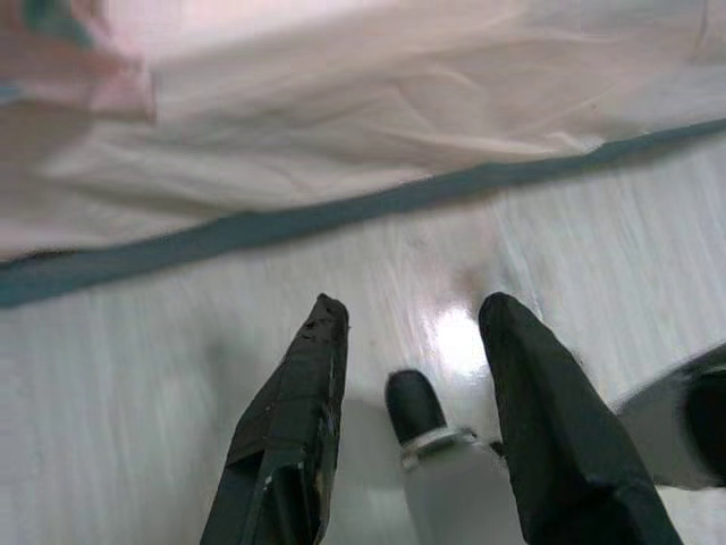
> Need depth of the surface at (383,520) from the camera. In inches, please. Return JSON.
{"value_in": 23.8}
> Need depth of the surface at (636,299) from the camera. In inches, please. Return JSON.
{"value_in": 26.4}
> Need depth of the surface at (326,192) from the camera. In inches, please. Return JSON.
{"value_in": 17.5}
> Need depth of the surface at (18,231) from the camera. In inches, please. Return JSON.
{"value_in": 16.3}
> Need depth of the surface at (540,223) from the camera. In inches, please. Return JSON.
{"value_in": 26.5}
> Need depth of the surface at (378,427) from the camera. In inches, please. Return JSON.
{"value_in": 24.9}
